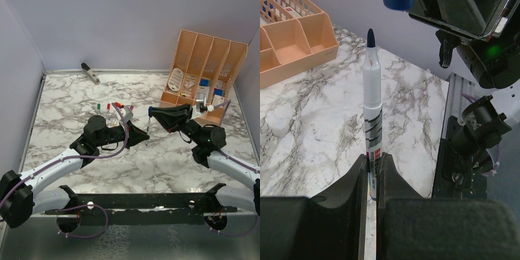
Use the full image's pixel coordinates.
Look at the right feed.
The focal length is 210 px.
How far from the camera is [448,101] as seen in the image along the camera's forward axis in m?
0.629

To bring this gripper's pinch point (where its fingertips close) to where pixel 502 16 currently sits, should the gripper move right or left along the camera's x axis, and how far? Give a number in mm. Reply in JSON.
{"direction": "right", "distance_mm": 75}

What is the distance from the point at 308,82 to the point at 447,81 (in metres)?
0.452

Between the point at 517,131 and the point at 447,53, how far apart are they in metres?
0.547

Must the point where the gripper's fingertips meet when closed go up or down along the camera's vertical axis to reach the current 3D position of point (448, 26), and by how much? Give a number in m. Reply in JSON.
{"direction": "up", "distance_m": 0.081}

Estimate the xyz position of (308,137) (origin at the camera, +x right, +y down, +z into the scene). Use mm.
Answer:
(-155, 15, 397)

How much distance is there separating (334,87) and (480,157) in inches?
15.51

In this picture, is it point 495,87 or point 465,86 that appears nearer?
point 495,87

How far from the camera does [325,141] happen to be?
1.333 ft

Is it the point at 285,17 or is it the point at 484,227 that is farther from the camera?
the point at 285,17

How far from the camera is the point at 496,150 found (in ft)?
1.872

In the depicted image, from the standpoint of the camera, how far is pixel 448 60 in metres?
0.238

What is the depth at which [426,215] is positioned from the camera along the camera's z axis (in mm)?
32

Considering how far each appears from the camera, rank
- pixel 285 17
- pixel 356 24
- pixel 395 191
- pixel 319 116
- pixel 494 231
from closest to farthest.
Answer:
1. pixel 494 231
2. pixel 395 191
3. pixel 319 116
4. pixel 285 17
5. pixel 356 24

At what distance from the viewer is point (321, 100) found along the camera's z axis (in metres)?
0.460

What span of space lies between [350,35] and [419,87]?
26.4 centimetres

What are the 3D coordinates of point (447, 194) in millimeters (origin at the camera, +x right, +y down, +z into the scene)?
(119, 133, 439)

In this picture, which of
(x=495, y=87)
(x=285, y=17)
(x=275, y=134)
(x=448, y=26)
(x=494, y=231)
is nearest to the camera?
(x=494, y=231)

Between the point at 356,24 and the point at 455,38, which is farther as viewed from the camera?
the point at 356,24

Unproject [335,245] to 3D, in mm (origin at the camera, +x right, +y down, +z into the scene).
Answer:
(-12, 26, 47)

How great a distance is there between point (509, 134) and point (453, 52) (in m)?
0.302

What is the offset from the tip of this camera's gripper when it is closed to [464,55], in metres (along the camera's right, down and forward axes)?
(0.105, -0.114, 0.119)

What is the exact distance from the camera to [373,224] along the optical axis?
0.049 metres

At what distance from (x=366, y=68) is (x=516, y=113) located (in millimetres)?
370

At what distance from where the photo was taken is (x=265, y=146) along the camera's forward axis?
1.175 feet

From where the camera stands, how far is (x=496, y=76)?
24.0cm

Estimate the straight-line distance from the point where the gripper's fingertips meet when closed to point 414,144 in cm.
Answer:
34.3
